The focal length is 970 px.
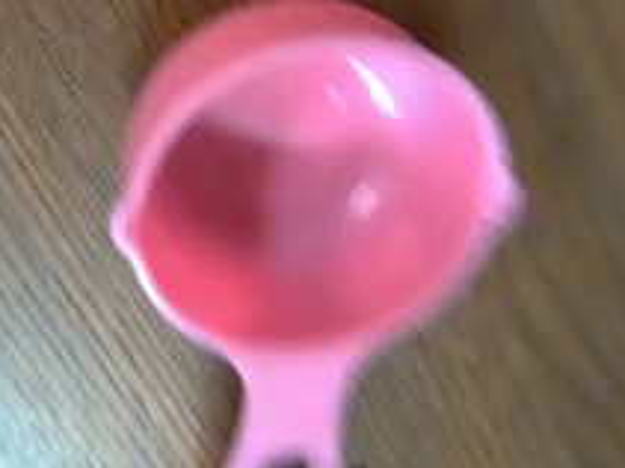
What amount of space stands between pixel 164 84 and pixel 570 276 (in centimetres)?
8.0

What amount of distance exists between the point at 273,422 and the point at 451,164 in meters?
0.04

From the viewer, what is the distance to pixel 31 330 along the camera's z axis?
0.15 meters

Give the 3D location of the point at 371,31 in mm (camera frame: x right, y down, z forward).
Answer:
(6, -23, 114)

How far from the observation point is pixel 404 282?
13.3 cm

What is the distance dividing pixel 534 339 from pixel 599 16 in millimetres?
55

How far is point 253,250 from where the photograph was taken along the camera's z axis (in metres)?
0.14

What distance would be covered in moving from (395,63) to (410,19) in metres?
0.03

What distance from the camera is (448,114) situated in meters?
0.12

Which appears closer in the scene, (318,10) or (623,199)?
(318,10)

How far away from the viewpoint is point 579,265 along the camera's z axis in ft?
0.55

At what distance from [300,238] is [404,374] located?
0.126 ft

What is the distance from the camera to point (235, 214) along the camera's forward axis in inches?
5.56

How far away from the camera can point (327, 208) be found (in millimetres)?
143

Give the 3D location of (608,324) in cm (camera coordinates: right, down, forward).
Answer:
(4.7, 1.4, 17.4)

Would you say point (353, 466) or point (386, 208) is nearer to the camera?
point (386, 208)

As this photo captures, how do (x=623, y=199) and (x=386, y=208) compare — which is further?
(x=623, y=199)

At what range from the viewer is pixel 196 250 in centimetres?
13.6

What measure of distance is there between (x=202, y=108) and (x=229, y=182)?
0.041 feet

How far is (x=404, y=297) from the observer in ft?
0.43

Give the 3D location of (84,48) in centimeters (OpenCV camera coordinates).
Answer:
(-3.1, -2.5, 12.6)
